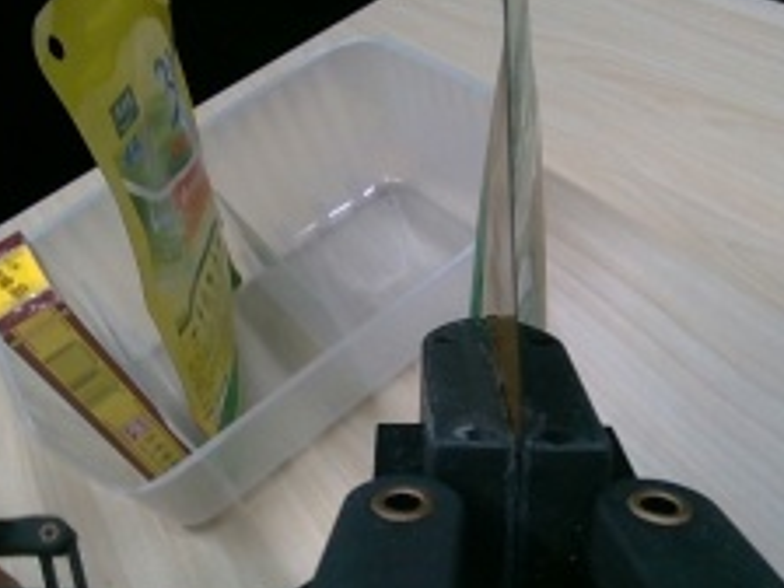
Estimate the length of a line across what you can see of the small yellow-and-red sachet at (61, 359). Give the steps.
Physical size ≈ 2.2 cm
Edge pixels: (42, 375), (92, 337)
Size in the image = sqrt((92 - 42)^2 + (375 - 337)^2) = 63 px
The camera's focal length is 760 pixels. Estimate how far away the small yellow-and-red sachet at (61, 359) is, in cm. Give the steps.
Depth = focal length * physical size / size in the image = 760 * 2.2 / 63 = 26.5 cm
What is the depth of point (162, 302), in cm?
26.6
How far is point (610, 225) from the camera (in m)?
0.393
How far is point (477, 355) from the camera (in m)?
0.103
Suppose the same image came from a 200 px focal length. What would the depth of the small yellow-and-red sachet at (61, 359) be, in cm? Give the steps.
Depth = focal length * physical size / size in the image = 200 * 2.2 / 63 = 7.0 cm
